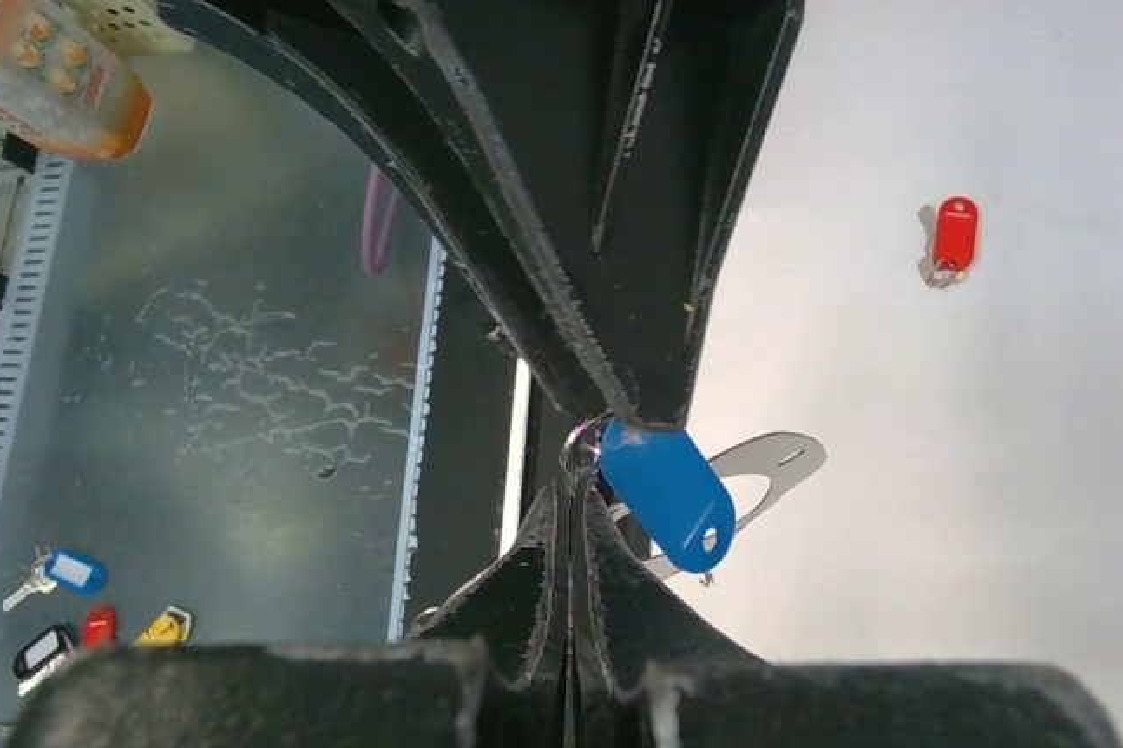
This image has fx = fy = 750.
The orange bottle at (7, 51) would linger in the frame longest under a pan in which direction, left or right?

left

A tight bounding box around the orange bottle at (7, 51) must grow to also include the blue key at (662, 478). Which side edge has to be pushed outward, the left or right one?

right

